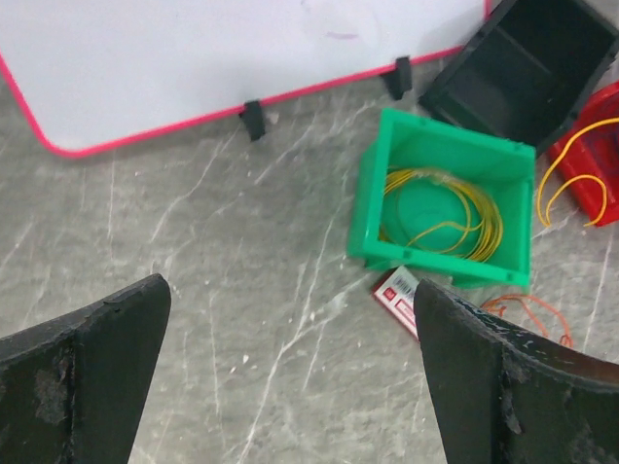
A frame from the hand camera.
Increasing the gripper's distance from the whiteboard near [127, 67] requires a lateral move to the right.
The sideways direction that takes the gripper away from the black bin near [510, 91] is left.
